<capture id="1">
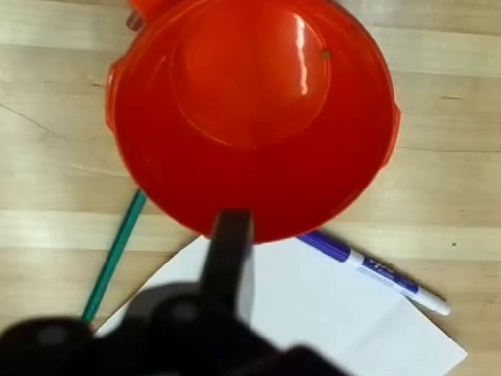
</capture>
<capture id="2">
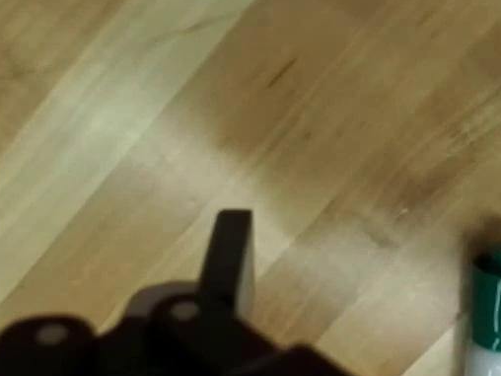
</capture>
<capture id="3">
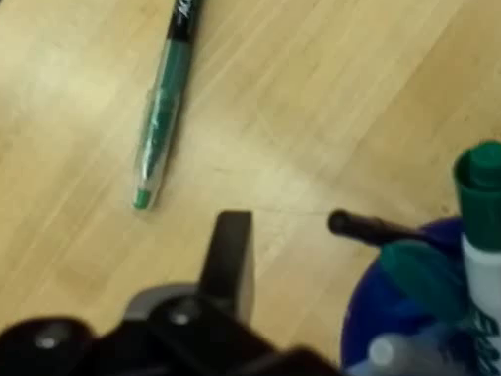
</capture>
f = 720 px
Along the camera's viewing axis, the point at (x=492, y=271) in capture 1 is 19.5 inches out.
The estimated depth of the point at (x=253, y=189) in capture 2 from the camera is 8.3 inches.
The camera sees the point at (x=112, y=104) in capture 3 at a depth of 13.8 inches.
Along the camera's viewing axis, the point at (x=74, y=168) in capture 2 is 8.4 inches out.
